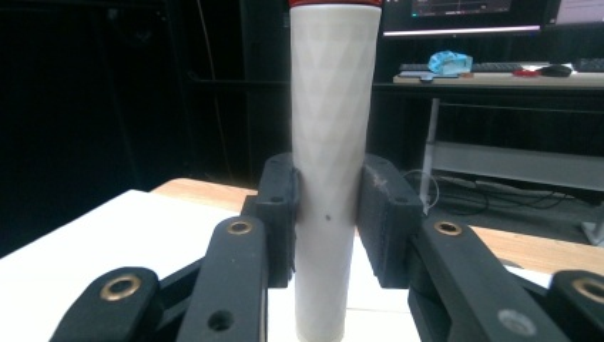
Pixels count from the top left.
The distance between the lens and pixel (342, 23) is 7.7 cm.
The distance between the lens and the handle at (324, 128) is 8.7 cm.
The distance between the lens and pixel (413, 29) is 138.8 cm.
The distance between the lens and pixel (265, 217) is 7.7 cm.
